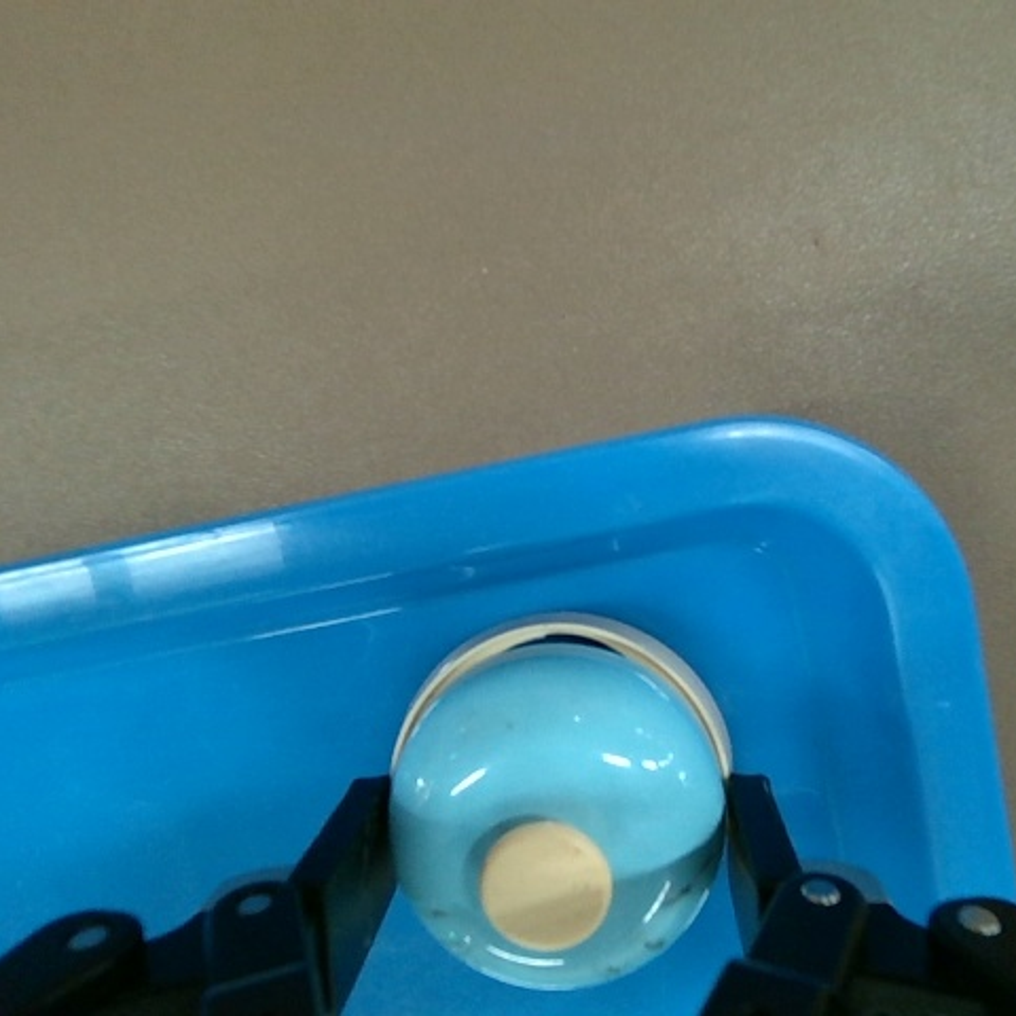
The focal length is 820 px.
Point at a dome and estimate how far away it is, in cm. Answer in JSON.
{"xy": [559, 847], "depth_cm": 12.4}
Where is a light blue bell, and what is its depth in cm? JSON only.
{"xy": [559, 805], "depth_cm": 12.7}
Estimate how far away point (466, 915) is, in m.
0.131
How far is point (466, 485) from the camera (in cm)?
12.7
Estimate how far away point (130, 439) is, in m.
0.161
